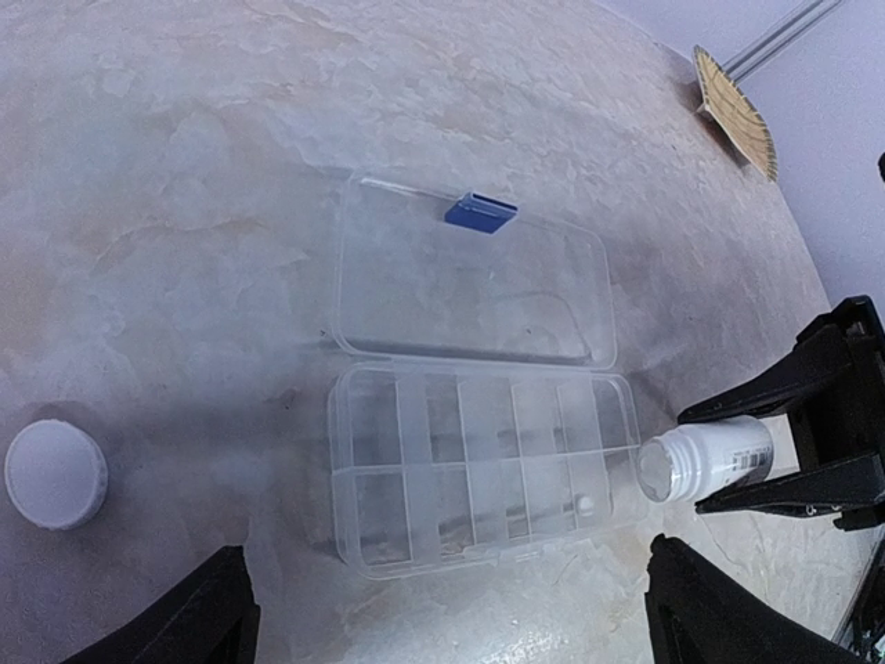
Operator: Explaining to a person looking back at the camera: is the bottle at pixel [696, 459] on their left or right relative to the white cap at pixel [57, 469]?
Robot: left
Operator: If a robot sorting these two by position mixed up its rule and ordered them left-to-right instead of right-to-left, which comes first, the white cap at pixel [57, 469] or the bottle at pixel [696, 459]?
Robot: the white cap
